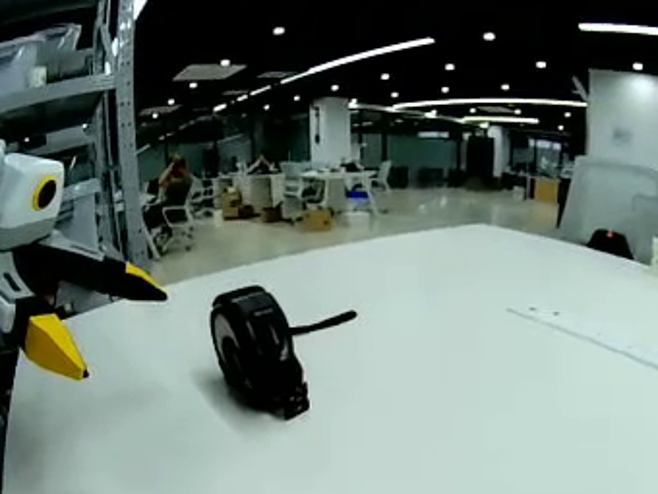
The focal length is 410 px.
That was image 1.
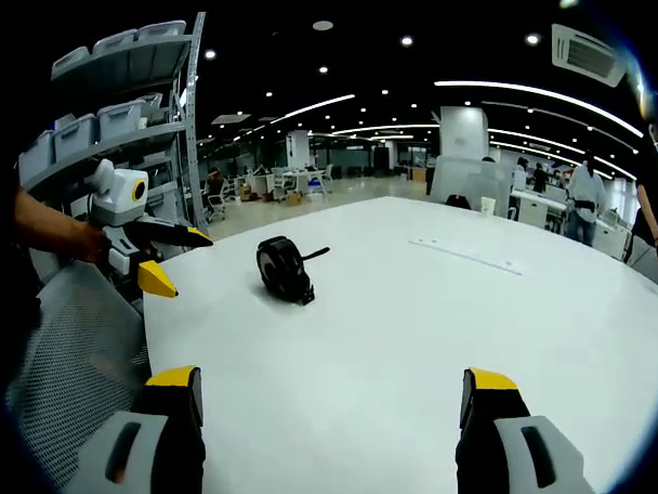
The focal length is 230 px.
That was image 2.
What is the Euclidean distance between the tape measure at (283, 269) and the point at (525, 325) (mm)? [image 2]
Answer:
roughly 365 millimeters
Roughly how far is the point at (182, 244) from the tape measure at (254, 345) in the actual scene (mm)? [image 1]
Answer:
roughly 4558 millimeters
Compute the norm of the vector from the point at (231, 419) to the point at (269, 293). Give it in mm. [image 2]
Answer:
roughly 220 millimeters
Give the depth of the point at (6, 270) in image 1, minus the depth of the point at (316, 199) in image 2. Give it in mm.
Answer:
-4455 millimeters
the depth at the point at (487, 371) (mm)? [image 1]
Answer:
roughly 344 millimeters
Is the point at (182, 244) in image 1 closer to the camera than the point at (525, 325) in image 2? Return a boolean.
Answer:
false
